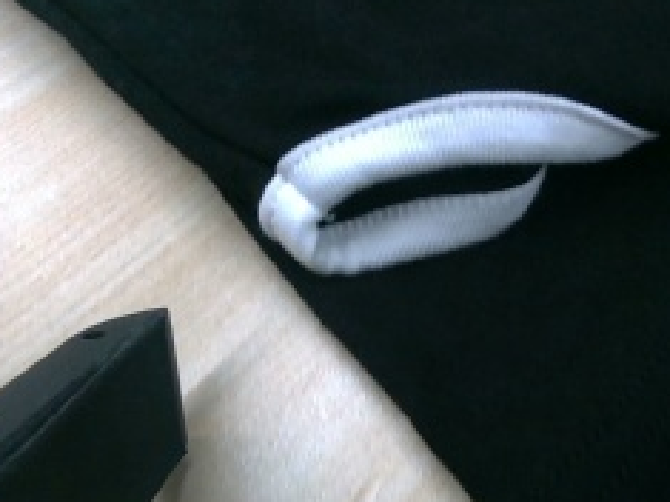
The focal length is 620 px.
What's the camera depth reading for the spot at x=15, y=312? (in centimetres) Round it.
12
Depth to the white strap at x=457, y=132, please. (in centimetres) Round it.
10
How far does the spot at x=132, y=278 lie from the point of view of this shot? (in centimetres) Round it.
12
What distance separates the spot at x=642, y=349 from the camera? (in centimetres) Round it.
10
